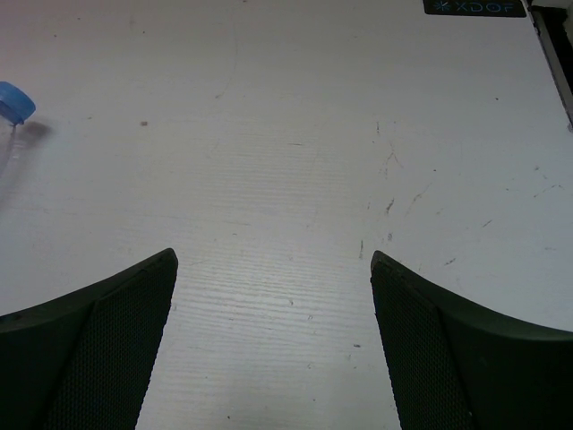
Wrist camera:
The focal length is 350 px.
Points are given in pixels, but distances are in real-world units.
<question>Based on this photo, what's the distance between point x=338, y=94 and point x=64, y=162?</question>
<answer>25.8 centimeters.</answer>
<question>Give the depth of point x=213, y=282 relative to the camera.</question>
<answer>25.3 centimeters.</answer>
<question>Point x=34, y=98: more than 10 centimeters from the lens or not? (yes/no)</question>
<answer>Yes.</answer>
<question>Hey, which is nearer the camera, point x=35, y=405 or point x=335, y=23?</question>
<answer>Point x=35, y=405.</answer>
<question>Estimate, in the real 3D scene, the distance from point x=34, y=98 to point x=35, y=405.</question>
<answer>37.6 centimeters.</answer>
